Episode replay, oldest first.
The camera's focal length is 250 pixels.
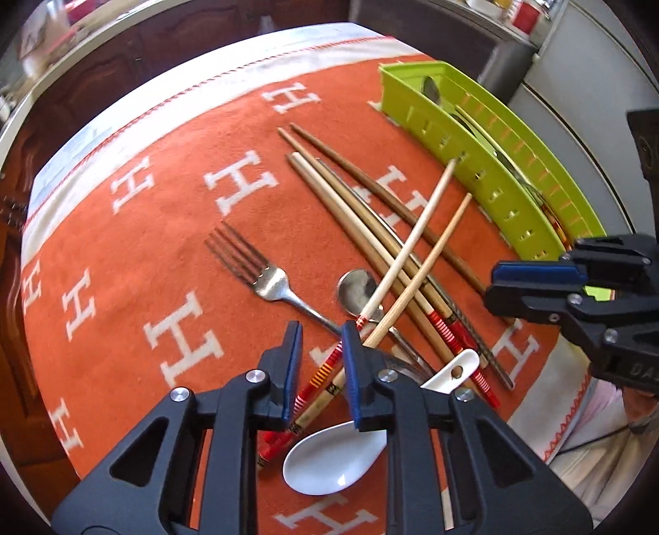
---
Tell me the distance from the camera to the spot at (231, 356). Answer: 13.3 centimeters
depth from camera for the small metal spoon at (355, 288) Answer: 14.3 centimeters
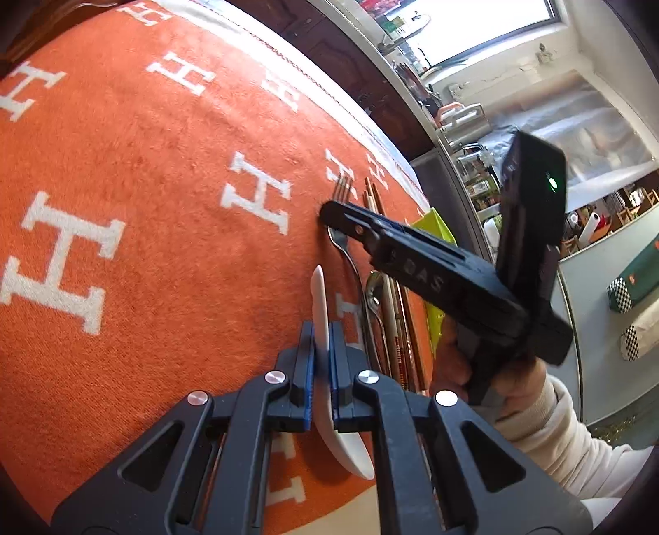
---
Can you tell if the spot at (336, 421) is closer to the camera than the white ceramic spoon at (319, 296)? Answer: Yes
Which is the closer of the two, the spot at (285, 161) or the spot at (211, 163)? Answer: The spot at (211, 163)
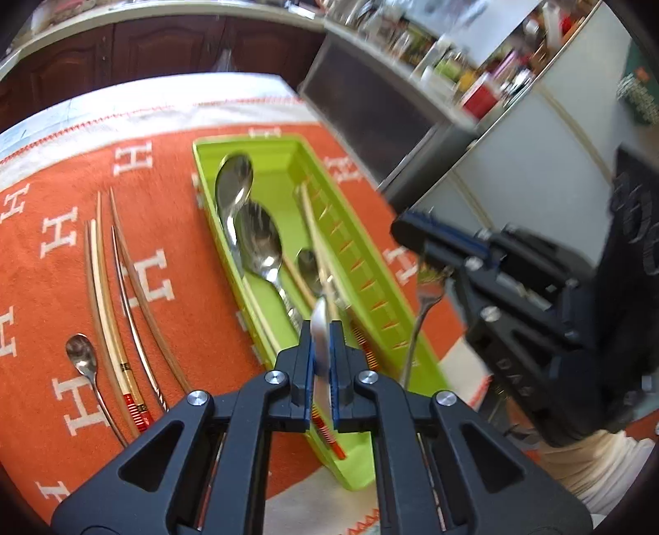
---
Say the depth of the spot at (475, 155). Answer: 48.2 centimeters
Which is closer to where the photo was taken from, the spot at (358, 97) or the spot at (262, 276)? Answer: The spot at (262, 276)
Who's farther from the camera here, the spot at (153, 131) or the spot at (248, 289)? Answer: The spot at (153, 131)
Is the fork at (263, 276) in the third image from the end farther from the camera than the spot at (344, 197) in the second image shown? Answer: No
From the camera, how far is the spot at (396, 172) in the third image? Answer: 65.4 centimeters
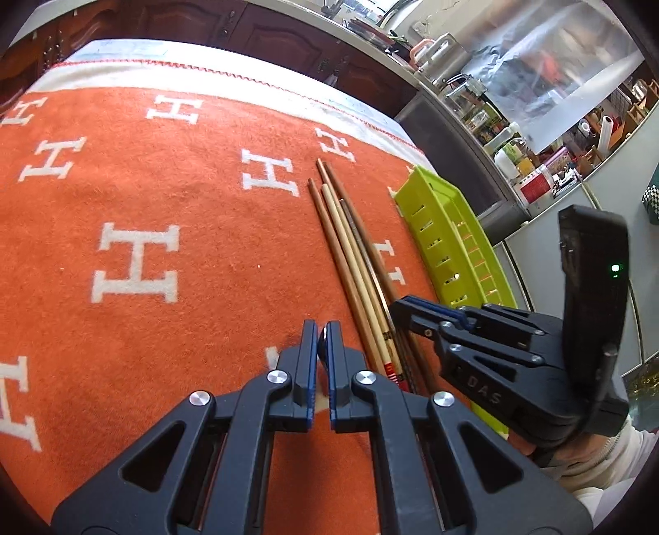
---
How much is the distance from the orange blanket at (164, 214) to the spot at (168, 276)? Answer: 3.8 centimeters
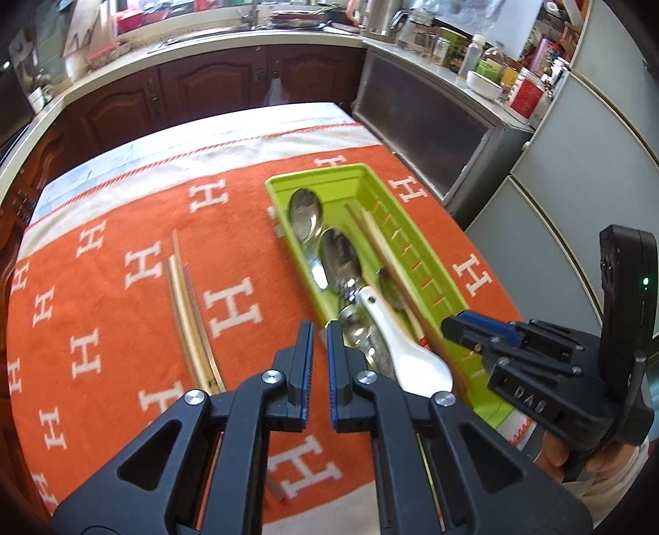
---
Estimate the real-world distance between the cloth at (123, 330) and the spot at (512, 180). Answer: 76.0 centimeters
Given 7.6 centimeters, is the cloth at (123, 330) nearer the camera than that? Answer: No
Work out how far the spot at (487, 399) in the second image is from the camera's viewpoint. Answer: 10.7 centimeters
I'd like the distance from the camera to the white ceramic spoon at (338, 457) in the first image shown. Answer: 10.9 centimeters
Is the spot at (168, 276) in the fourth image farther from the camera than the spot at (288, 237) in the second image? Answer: No
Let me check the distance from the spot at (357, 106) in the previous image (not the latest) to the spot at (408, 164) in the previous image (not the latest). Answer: 16.2 centimeters
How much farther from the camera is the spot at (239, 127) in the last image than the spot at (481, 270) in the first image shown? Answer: 21.3 centimeters
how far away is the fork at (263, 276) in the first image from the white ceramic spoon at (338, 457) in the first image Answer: 11.8 centimeters
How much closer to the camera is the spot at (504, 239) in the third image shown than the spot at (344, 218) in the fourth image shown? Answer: 8.3 centimeters
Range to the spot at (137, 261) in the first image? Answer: 14.8 centimeters
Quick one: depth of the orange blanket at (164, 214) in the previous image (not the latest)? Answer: 12.2 centimeters
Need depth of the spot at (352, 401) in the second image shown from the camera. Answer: 7.4 centimeters
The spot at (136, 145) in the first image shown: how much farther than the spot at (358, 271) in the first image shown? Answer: 4.3 centimeters
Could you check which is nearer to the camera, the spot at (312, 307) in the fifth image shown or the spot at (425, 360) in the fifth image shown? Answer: The spot at (425, 360) in the fifth image shown
